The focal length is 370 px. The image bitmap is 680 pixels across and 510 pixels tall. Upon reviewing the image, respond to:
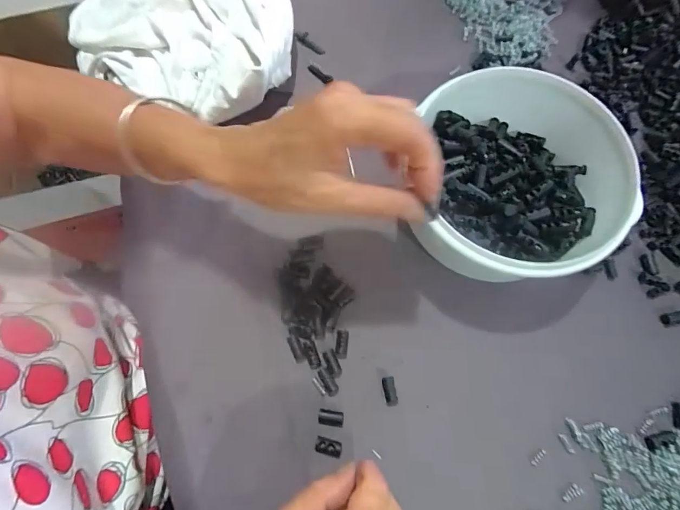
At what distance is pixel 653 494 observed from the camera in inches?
10.30

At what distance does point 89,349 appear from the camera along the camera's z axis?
27.1 cm

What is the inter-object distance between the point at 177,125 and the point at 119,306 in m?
0.204

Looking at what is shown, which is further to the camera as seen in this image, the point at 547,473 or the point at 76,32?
the point at 76,32

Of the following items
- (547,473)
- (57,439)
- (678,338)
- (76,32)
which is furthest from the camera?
(76,32)

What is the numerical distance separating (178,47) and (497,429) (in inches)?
16.69

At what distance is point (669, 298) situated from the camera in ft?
1.008

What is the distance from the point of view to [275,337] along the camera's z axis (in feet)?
1.000

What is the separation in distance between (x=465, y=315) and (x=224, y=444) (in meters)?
0.211

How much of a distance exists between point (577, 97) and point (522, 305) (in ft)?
0.533

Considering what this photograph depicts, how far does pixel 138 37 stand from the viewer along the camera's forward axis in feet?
1.152

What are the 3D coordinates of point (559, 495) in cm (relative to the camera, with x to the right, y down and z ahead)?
(15.6, 17.0, 26.4)

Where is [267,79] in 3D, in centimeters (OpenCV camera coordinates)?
(-6.2, -15.0, 32.0)

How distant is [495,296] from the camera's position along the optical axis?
0.305 metres

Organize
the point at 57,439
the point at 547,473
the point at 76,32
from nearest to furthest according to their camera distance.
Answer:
the point at 57,439, the point at 547,473, the point at 76,32

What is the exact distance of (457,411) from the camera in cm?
28.9

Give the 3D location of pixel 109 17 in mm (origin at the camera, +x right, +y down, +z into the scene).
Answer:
(-227, -234, 368)

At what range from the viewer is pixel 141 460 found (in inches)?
11.73

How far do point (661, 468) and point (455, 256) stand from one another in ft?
0.678

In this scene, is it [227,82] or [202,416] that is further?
[227,82]

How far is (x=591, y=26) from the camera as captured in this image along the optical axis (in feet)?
1.289

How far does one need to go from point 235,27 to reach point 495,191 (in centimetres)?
26.6

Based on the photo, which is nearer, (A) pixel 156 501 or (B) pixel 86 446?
(B) pixel 86 446
